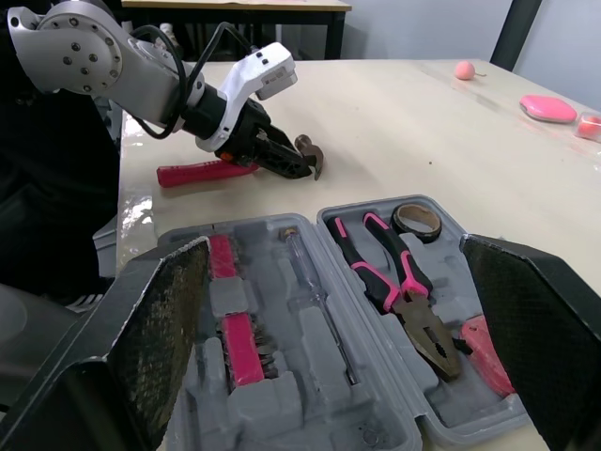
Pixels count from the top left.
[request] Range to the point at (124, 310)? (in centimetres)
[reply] 6 centimetres
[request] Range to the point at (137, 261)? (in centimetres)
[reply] 7 centimetres
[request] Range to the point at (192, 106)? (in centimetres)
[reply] 31 centimetres
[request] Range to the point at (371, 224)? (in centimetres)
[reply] 31 centimetres
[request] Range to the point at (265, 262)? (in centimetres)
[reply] 28 centimetres
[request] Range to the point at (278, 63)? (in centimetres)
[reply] 31 centimetres
